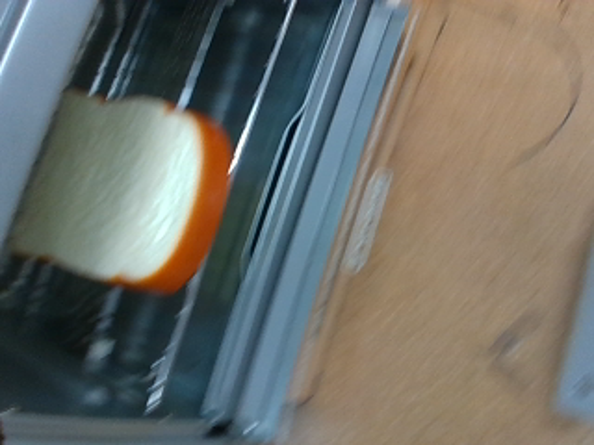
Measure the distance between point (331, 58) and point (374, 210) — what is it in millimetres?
96

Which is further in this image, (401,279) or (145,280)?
(401,279)

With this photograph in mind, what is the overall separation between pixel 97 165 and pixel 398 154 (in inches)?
7.84

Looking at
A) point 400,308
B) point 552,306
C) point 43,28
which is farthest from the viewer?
point 400,308

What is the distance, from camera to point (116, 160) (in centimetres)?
30.5

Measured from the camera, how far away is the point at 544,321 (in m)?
0.322

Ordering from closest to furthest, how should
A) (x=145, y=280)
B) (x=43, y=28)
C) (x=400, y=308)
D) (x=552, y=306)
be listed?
(x=43, y=28) < (x=145, y=280) < (x=552, y=306) < (x=400, y=308)

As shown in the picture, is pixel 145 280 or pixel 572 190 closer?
pixel 145 280

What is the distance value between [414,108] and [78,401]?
281 millimetres

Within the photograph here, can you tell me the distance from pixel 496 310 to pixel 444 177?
94mm

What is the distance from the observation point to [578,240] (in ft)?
1.069

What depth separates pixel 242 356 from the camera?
32.1 centimetres

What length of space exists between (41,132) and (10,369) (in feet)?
0.442

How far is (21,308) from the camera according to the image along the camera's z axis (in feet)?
1.416

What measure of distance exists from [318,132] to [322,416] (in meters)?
0.185

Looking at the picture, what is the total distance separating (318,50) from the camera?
0.356m

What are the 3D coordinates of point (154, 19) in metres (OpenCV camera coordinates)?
(-0.116, -0.155, 0.439)

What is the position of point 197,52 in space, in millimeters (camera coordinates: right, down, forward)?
(-79, -122, 411)

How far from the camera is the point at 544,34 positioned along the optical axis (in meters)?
0.370

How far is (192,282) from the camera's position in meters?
0.285

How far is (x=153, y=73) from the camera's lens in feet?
1.399

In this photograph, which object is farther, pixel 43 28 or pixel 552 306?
pixel 552 306

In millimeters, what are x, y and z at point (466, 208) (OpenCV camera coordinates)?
(102, -8, 363)
